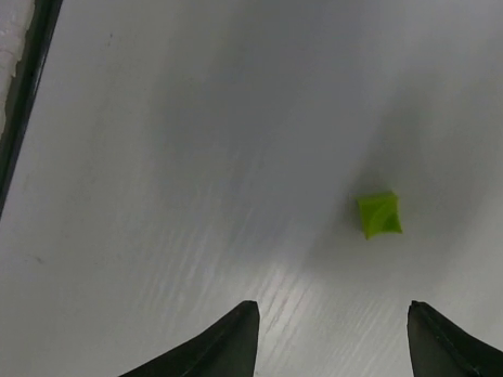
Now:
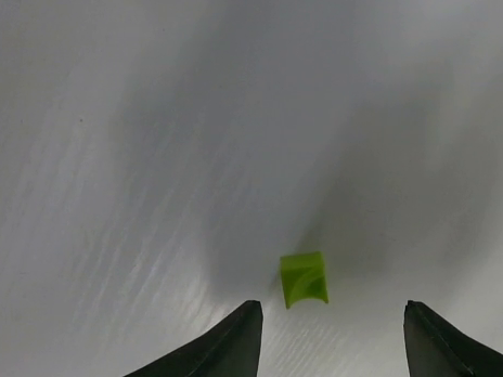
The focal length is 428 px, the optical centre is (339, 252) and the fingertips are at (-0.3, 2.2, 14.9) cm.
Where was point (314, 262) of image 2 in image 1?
[387, 198]
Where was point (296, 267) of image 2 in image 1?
[371, 202]
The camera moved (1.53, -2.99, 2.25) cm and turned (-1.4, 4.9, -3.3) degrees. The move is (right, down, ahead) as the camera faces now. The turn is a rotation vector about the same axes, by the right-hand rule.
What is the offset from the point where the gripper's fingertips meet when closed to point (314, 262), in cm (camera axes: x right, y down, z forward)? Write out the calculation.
In image 1: (387, 198)
Lens distortion: small
Corrected for the turn = (387, 198) rotated by (1.4, -4.9, 3.3) degrees = (354, 190)
Shift in y = 190 - 262 = -72 px
Pixels from centre = 190 - 252 = -62 px
Depth = (focal length × move down - pixels from centre × move ahead) / shift = (428 × (-2.99) - (-62) × 2.25) / (-72) = (-1279.72 - (-139.5)) / (-72) = -1140.22 / (-72) = 15.8 cm
Right of the camera = (x - centre x) × depth / focal length = (314 - 339) × 15.8 / 428 = -0.9 cm
Down from the camera = (y - centre y) × depth / focal length = (262 - 252) × 15.8 / 428 = 0.4 cm
From the fingertips = (right, down, depth) - fingertips = (-0.9, 0.4, 15.8) - (-0.3, 2.2, 14.9) = (-0.6, -1.8, 0.9) cm
Between the fingers? no
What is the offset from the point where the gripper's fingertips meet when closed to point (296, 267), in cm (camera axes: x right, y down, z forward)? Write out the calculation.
In image 1: (371, 202)
Lens distortion: small
Corrected for the turn = (371, 202) rotated by (1.4, -4.9, 3.3) degrees = (338, 192)
Shift in y = 192 - 267 = -75 px
Pixels from centre = 192 - 252 = -60 px
Depth = (focal length × move down - pixels from centre × move ahead) / shift = (428 × (-2.99) - (-60) × 2.25) / (-75) = (-1279.72 - (-135)) / (-75) = -1144.72 / (-75) = 15.3 cm
Right of the camera = (x - centre x) × depth / focal length = (296 - 339) × 15.3 / 428 = -1.5 cm
Down from the camera = (y - centre y) × depth / focal length = (267 - 252) × 15.3 / 428 = 0.5 cm
From the fingertips = (right, down, depth) - fingertips = (-1.5, 0.5, 15.3) - (-0.3, 2.2, 14.9) = (-1.2, -1.7, 0.4) cm
Between the fingers? maybe
